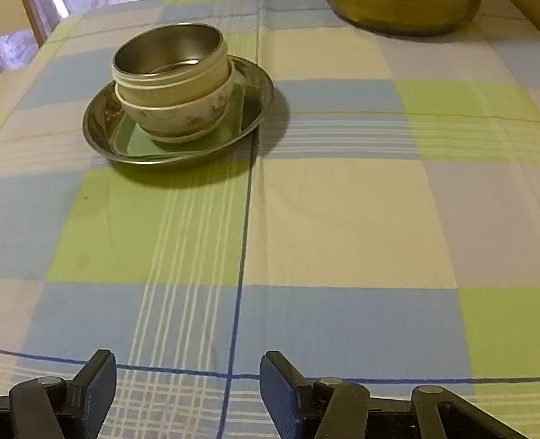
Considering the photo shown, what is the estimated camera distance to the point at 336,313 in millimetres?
335

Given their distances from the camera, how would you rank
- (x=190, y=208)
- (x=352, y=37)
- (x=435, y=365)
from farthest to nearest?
1. (x=352, y=37)
2. (x=190, y=208)
3. (x=435, y=365)

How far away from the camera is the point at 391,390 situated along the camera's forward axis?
29.0 centimetres

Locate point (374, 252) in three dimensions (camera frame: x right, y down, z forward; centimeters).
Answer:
(8.7, 2.6, 36.9)

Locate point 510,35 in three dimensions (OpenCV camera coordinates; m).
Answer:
(0.388, -0.285, 0.601)

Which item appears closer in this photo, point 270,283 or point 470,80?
point 270,283

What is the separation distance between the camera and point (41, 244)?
0.403 m

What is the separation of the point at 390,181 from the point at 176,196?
0.672 ft

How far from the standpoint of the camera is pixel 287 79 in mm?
551

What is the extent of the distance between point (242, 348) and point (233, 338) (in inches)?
0.44

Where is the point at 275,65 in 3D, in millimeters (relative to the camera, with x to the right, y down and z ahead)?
(12, -202, 576)

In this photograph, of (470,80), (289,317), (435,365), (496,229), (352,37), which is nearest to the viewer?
(435,365)

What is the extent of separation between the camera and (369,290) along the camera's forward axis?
0.345 meters

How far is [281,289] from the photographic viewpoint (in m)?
0.353

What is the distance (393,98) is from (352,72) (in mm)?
73

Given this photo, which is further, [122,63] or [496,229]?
[122,63]

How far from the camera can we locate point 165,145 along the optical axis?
481 millimetres

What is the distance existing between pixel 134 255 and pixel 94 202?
0.089 metres

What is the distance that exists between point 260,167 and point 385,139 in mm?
134

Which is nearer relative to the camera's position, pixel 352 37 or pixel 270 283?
pixel 270 283

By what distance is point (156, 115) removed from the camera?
42.3cm

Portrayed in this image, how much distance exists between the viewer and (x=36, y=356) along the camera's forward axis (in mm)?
322

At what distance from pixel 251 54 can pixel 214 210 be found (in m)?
0.288
